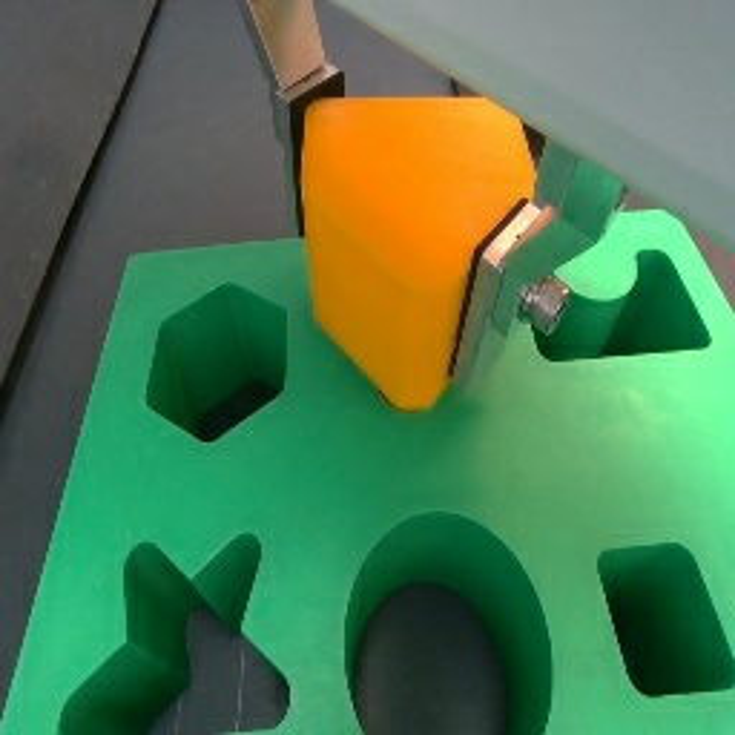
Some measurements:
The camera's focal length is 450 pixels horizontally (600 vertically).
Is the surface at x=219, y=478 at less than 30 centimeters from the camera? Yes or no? Yes
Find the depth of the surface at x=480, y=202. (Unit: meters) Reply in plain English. Relative to the camera, the surface at x=480, y=202 sits at a depth of 0.116 meters.
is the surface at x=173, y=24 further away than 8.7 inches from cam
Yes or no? Yes
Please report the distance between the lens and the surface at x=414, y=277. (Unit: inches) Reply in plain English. From where the picture was taken, the surface at x=414, y=277 is about 4.3 inches away.
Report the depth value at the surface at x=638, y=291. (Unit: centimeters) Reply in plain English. The range from the camera to the surface at x=638, y=291 is 18.9 centimeters.
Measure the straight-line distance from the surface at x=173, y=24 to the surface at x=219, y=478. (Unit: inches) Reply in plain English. A straight line from the surface at x=173, y=24 to the surface at x=219, y=478 would be 15.2 inches long.
